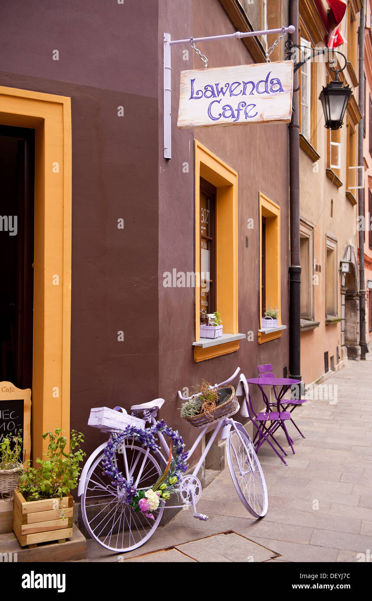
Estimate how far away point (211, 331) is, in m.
5.598
